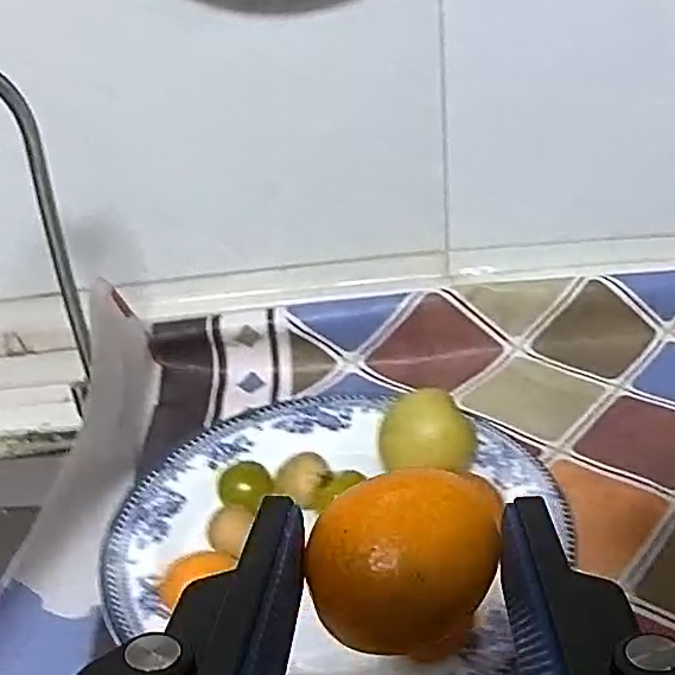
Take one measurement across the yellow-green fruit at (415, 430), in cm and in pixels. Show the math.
Physical size ~ 4.7 cm
Edge pixels: (377, 430), (475, 430)
Size in pixels = 475 - 377 = 98 px
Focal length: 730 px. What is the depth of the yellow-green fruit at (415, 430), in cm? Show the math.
Depth = focal length * physical size / size in pixels = 730 * 4.7 / 98 = 35.0 cm
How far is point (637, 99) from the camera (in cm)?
44.6
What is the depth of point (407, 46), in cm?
41.5
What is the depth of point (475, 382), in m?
0.452
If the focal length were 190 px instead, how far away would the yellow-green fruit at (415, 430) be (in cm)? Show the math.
Depth = focal length * physical size / size in pixels = 190 * 4.7 / 98 = 9.1 cm
